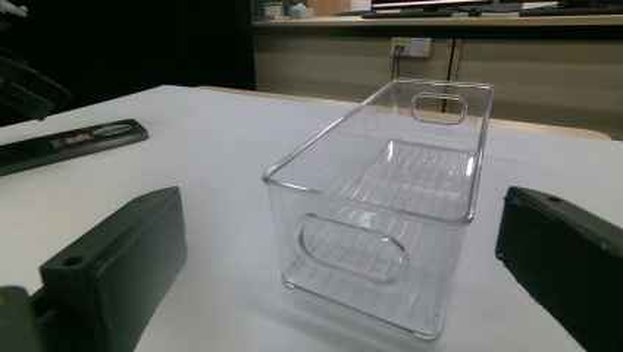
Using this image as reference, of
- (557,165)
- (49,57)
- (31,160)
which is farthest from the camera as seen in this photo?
(49,57)

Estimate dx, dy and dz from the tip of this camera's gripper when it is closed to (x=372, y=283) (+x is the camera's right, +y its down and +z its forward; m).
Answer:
(0.024, 0.051, 0.056)

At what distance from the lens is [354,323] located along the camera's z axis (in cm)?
17.0

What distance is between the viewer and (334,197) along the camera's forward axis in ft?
0.484

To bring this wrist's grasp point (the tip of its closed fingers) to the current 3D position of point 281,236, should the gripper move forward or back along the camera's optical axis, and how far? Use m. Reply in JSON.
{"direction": "forward", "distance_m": 0.064}

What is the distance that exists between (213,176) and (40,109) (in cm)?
20.2

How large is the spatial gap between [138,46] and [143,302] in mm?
1462

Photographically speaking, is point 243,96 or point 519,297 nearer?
point 519,297

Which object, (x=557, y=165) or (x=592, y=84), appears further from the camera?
(x=592, y=84)

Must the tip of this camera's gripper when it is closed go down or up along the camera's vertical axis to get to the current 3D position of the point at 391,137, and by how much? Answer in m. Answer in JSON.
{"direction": "up", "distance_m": 0.051}

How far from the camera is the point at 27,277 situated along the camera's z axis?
209 millimetres

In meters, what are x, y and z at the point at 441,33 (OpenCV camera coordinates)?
(0.505, -0.550, 1.228)

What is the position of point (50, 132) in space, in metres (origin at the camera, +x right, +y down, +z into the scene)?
(-0.385, -0.062, 0.468)

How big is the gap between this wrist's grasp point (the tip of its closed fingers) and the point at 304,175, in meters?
0.088

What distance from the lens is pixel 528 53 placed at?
1245mm

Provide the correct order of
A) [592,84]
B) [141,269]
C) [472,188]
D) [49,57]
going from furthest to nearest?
[592,84] → [49,57] → [472,188] → [141,269]

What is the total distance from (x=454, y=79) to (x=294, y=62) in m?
0.819

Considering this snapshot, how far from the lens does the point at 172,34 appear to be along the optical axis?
1.432 metres

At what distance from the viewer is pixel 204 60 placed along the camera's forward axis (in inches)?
61.80

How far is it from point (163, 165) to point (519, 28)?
3.739 feet

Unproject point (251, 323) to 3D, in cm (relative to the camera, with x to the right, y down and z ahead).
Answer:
(-3.2, 8.1, 17.3)

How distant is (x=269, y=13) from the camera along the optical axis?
201.5 cm

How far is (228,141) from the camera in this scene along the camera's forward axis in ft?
1.330

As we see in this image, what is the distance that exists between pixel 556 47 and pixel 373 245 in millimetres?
1423

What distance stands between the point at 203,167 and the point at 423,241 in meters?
0.266

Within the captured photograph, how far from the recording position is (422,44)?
54.42 inches

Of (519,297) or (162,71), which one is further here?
(162,71)
